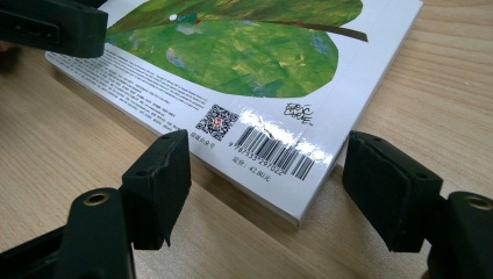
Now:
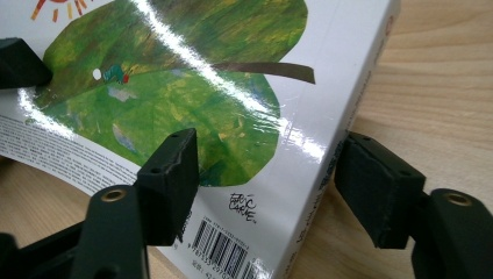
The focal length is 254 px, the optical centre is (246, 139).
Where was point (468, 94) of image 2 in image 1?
[480, 68]
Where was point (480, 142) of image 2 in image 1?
[487, 109]
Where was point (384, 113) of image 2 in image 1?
[404, 74]
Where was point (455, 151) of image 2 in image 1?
[465, 115]
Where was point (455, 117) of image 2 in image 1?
[467, 87]
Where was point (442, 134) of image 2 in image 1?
[455, 99]
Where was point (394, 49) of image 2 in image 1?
[417, 18]
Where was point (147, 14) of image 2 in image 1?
out of view
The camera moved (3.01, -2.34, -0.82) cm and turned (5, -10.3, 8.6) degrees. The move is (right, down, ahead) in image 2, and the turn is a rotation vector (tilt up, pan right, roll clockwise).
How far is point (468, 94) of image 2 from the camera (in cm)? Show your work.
Match in image 1: (480, 68)
Lens distortion: small
Corrected for the turn = (480, 68) rotated by (-5, 10.3, -8.6) degrees = (557, 35)
Parallax in x = 557 - 468 = 89 px
Pixels from centre = 557 - 246 = 311 px
Depth = (focal length * move right - pixels from centre * move ahead) / parallax = (254 * 3.01 - 311 * (-0.82)) / 89 = (764.54 - (-255.02)) / 89 = 1019.56 / 89 = 11.5 cm
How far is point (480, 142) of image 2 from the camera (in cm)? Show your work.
Match in image 1: (487, 109)
Lens distortion: small
Corrected for the turn = (487, 109) rotated by (-5, 10.3, -8.6) degrees = (580, 80)
Parallax in x = 580 - 480 = 100 px
Pixels from centre = 580 - 246 = 334 px
Depth = (focal length * move right - pixels from centre * move ahead) / parallax = (254 * 3.01 - 334 * (-0.82)) / 100 = (764.54 - (-273.88)) / 100 = 1038.42 / 100 = 10.4 cm
